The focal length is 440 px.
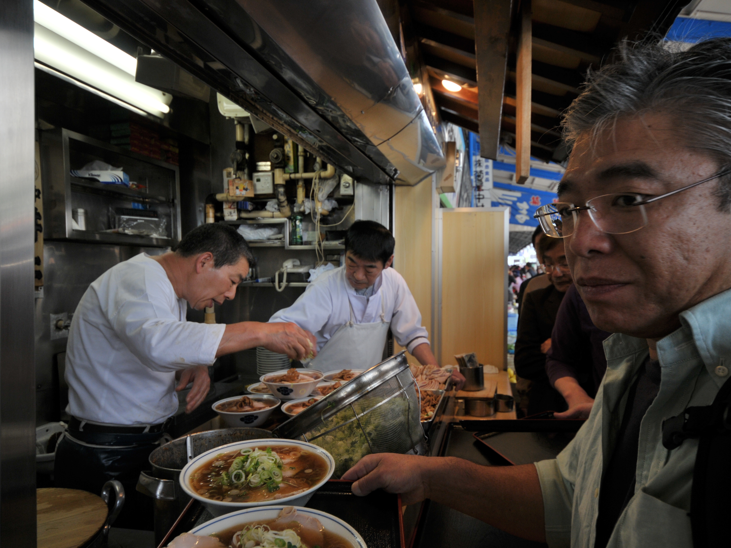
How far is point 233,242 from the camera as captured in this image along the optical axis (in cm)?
263

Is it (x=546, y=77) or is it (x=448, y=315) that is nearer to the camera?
(x=546, y=77)

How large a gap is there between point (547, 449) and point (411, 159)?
278cm

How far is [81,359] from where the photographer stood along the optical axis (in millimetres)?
2315

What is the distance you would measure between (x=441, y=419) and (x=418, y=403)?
0.56 meters

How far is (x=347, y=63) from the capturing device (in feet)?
6.23

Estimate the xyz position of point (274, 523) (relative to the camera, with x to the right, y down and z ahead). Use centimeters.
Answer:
(-17, 48, 84)

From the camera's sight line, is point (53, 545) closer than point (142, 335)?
Yes

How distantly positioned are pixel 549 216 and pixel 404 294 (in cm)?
310

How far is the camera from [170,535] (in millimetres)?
850

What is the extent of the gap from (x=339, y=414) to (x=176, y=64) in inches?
62.9

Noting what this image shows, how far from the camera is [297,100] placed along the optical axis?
2148 millimetres

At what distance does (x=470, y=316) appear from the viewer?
5267 mm

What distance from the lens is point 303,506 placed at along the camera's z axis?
0.99 meters

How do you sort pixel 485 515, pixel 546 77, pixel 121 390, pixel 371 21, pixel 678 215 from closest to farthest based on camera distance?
pixel 678 215, pixel 485 515, pixel 371 21, pixel 121 390, pixel 546 77

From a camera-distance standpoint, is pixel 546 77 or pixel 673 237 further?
pixel 546 77

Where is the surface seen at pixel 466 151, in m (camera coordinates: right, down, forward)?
(2.18, -2.62, 9.27)

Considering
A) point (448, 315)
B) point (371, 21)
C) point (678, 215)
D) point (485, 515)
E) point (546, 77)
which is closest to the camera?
point (678, 215)

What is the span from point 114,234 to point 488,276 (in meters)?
4.12

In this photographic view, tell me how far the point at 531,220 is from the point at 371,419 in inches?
404

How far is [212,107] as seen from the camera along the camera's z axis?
5.92 m

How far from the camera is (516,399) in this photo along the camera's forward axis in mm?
4986

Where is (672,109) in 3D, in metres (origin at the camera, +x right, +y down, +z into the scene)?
(0.58, -0.31, 0.80)
